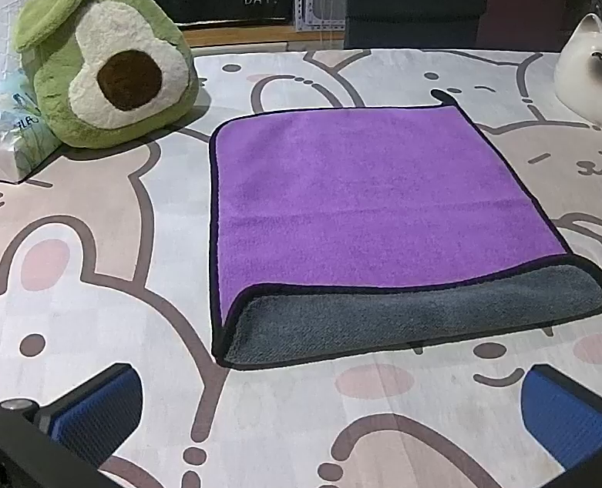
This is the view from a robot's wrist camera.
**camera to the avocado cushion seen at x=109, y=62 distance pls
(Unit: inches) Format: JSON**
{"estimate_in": 21.0}

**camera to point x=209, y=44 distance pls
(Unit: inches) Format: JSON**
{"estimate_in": 85.4}

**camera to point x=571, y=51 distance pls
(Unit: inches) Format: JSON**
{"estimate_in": 25.3}

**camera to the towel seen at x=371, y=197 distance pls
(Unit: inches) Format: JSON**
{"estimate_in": 19.8}

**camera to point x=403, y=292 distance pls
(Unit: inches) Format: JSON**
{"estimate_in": 16.0}

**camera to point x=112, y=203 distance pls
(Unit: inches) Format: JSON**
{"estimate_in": 19.8}

